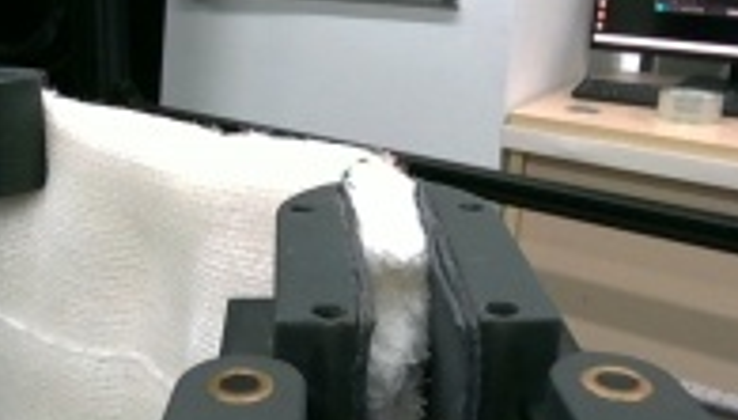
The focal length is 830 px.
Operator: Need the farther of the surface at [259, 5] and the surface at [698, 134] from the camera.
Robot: surface at [259, 5]
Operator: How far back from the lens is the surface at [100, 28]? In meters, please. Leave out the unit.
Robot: 1.49
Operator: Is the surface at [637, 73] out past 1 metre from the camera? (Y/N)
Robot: Y
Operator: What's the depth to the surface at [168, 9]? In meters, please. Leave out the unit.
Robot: 1.79
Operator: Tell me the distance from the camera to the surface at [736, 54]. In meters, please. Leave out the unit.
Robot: 1.63
